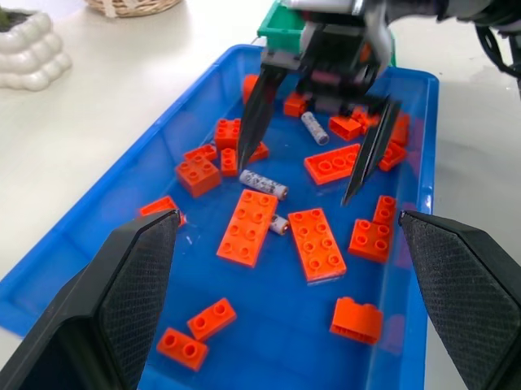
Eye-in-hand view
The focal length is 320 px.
Between the small silver-grey cylindrical battery @ [248, 178] and the orange brick @ [321, 256], how far is it?
Looks like 9.6 cm.
What's the actual width across the orange brick @ [321, 256]?
About 2.9 cm.
Which is at less depth: the small silver-grey cylindrical battery @ [248, 178] or the orange brick @ [321, 256]?
It looks like the orange brick is nearer.
